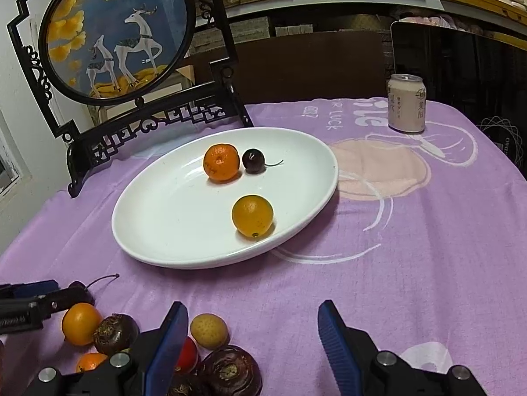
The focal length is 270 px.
Seen through the back of a slide of this image, which side holds the white oval plate at (x=171, y=217), left or right?
Answer:
right
Would the test x > width / 2 evaluate to true for the white oval plate at (x=171, y=217)?
Answer:
no
